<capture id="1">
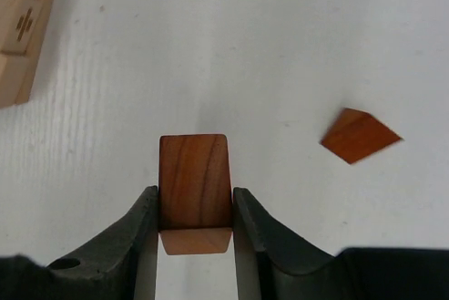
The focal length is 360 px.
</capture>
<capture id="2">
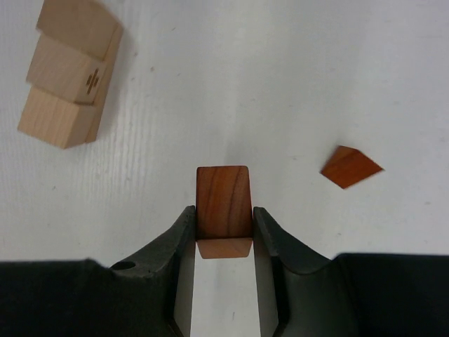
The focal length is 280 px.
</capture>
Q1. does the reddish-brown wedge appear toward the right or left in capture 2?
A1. right

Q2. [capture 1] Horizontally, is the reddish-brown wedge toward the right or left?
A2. right

